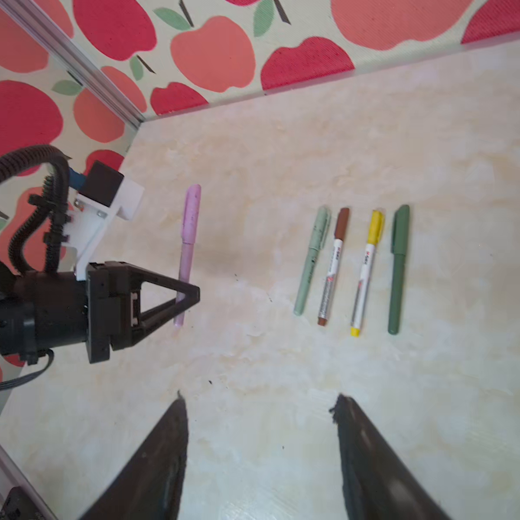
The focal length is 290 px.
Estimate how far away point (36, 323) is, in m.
0.212
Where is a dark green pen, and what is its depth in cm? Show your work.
Pixel: (402, 215)
Edges: (391, 334), (402, 205)
Span in pixels = sqrt((402 - 391)^2 + (334 - 205)^2) = 129 px
Physical span ≈ 13.7 cm
Depth = focal length * physical span / span in pixels = 290 * 13.7 / 129 = 30.8 cm
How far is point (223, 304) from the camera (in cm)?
41.7
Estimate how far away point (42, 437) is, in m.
0.486
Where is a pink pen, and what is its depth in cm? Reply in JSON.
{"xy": [194, 192], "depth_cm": 29.9}
